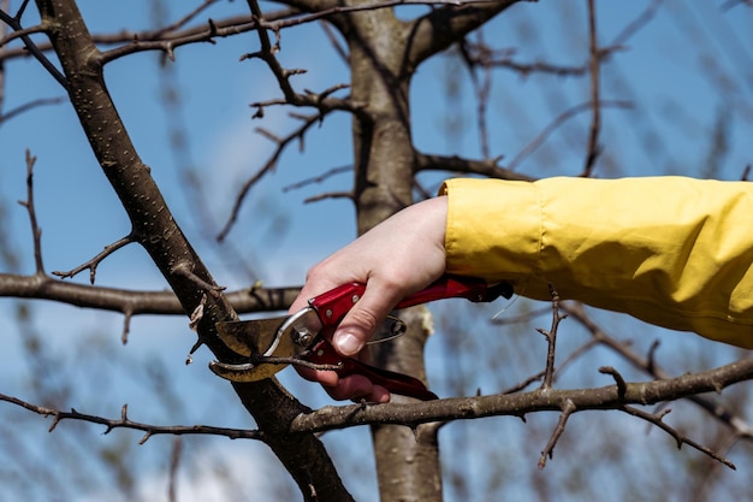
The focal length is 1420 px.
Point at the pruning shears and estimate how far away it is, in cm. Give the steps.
Location: (322, 322)
Edges: (209, 365), (510, 295)
Size in pixels = √((510 - 209)² + (365 - 295)²) = 309 px
Real size ≈ 19.9 cm
Distance from the camera = focal length × real size / size in pixels = 1420 × 19.9 / 309 = 91.4 cm
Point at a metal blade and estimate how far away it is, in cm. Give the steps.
Location: (253, 344)
Edges: (209, 366), (286, 335)
Size in pixels = √((286 - 209)² + (366 - 335)²) = 83 px
Real size ≈ 5.1 cm
Distance from the camera = focal length × real size / size in pixels = 1420 × 5.1 / 83 = 87.3 cm
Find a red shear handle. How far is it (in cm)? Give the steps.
Location: (432, 293)
Edges: (312, 305), (511, 288)
Size in pixels = √((511 - 312)² + (305 - 288)²) = 200 px
Real size ≈ 13.2 cm
Distance from the camera = focal length × real size / size in pixels = 1420 × 13.2 / 200 = 93.7 cm
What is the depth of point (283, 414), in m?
0.91
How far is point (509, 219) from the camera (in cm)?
94.4
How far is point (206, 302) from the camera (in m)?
0.86
